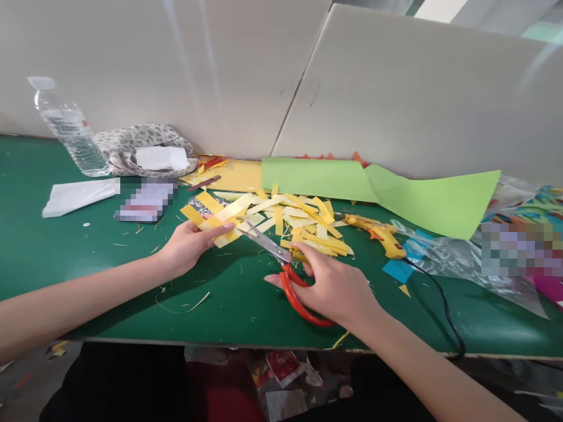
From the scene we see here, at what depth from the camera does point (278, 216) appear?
39.9 cm

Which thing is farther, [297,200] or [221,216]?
[297,200]

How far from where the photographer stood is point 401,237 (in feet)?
1.56

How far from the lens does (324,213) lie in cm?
44.6

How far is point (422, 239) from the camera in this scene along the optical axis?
0.50 m

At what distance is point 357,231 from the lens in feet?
1.48

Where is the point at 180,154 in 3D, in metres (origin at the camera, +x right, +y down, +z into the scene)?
(-0.263, -0.200, 0.437)

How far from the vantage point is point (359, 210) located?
0.52m

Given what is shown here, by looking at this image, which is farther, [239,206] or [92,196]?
[92,196]

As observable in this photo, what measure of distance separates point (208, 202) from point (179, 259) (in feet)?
0.36

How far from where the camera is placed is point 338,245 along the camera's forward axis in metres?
0.38

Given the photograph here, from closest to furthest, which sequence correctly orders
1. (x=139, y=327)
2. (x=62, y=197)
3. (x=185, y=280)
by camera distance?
(x=139, y=327), (x=185, y=280), (x=62, y=197)

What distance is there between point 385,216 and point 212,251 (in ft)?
1.42

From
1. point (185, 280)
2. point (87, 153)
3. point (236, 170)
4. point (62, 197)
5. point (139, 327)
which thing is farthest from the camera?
point (236, 170)

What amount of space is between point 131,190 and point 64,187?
0.427 feet

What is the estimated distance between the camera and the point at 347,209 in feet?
1.68

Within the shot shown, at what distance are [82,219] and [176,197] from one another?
0.593 feet

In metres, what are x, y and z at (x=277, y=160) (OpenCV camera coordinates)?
(-0.014, -0.206, 0.586)

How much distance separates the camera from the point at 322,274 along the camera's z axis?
0.796 feet

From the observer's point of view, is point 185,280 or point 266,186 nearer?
point 185,280

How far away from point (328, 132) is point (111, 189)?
0.60m

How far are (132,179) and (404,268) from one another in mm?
598

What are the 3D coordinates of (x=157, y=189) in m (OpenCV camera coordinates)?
(-0.281, -0.064, 0.367)
